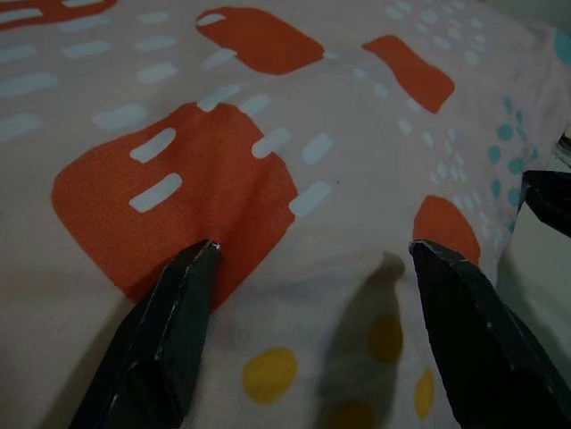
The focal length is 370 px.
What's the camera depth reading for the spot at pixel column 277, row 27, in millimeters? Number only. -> 174
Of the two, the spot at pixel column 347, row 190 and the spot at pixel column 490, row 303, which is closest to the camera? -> spot at pixel column 490, row 303
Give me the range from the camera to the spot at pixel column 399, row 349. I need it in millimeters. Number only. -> 111
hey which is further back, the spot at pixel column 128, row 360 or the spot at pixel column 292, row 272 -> spot at pixel column 292, row 272
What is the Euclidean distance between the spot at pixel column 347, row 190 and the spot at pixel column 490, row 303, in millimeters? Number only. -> 61
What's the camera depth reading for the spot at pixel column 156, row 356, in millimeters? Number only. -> 65
